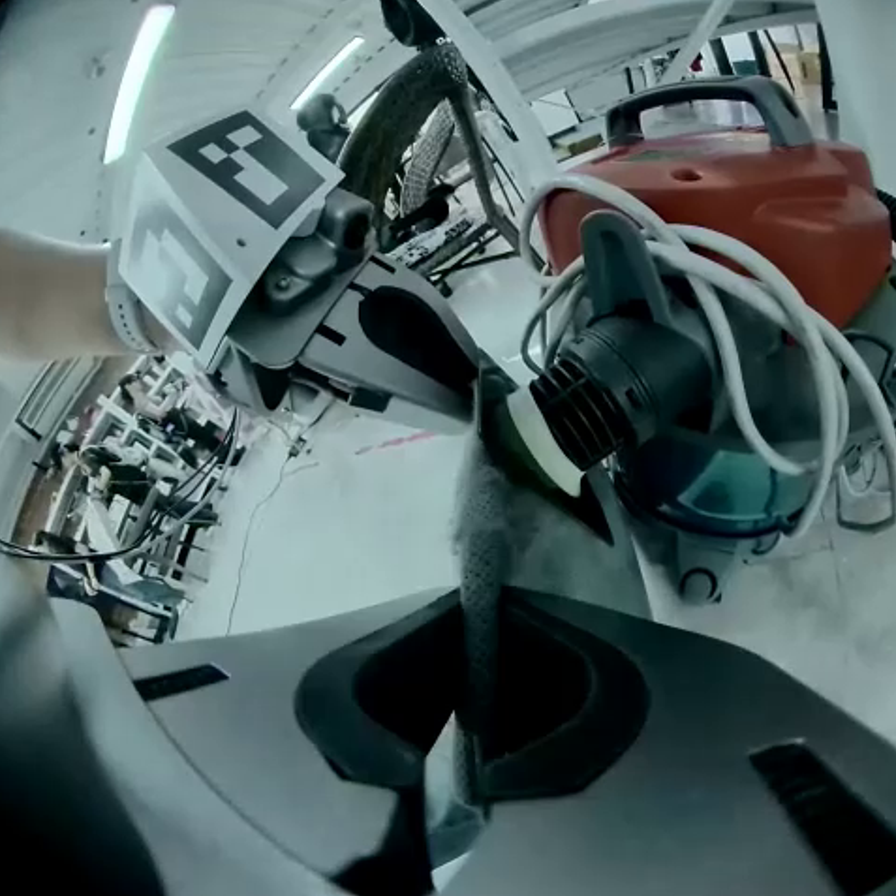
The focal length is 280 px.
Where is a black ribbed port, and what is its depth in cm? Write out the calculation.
Pixel: (588, 425)
Opposite edges: (548, 372), (609, 453)
Size in the image = √((609 − 548)² + (453 − 372)²) = 101 px
True size ≈ 4.3 cm
Depth = focal length × true size ÷ size in the image = 280 × 4.3 ÷ 101 = 11.9 cm
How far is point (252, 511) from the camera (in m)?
1.27
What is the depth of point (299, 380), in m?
0.12
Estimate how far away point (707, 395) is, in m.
0.11
